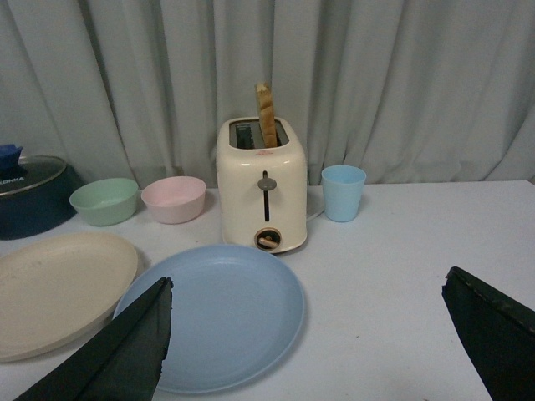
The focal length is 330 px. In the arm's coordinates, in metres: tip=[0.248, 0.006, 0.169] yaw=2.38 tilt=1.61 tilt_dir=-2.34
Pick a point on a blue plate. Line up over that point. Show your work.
Blue plate: pixel (218, 317)
Spot straight below the gripper: below the picture
Error right in the picture: about -0.074 m
Error up in the picture: about 0.210 m
Picture right, in the arm's axes = (cos(yaw), sin(yaw)) = (cos(2.38), sin(2.38)) = (-0.724, 0.690)
Picture up, in the arm's axes = (-sin(yaw), cos(yaw)) = (-0.690, -0.724)
Move = error right * picture right + error up * picture up = -0.074 * (-0.724, 0.690) + 0.210 * (-0.690, -0.724) = (-0.091, -0.203) m
New position = tip + move = (0.248, 0.006) + (-0.091, -0.203) = (0.157, -0.197) m
Length of the move = sqrt((-0.091)^2 + (-0.203)^2) = 0.222 m
Lined up before the move (within 0.02 m)? 0.222 >= 0.02, so no
